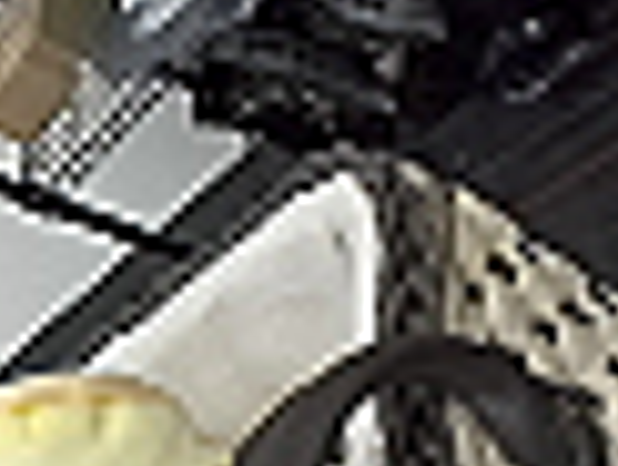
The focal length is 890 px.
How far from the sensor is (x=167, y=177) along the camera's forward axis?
1.62m

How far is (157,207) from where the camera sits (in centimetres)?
168.7

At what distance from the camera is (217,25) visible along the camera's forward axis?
796 mm

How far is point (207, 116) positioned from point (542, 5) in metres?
0.36

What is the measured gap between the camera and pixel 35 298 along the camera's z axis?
1.85 metres

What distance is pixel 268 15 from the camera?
102.2 centimetres

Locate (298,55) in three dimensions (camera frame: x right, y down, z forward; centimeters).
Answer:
(-1.6, -19.6, 103.7)

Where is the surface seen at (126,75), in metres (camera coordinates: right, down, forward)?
(-0.184, -0.159, 0.899)

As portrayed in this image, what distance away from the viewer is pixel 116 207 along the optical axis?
1.66 metres

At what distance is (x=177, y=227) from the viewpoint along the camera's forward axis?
5.686 ft

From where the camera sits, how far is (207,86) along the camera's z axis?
105.4 cm

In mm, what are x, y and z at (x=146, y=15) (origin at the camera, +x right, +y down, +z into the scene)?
(-161, -216, 892)

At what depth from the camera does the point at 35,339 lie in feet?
6.50
